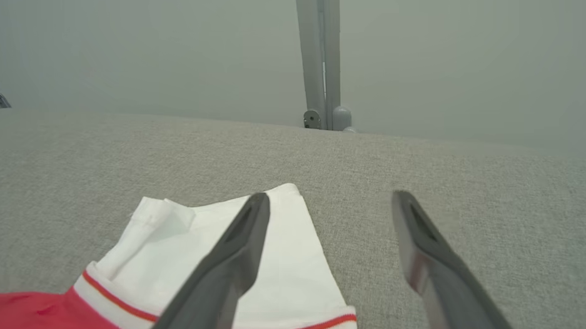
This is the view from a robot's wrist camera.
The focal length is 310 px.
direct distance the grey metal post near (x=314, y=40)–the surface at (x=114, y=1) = 417 mm
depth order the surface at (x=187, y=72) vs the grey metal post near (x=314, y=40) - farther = the surface at (x=187, y=72)
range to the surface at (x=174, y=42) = 660 mm
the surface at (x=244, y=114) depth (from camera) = 716 mm
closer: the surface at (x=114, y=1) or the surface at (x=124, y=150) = the surface at (x=124, y=150)
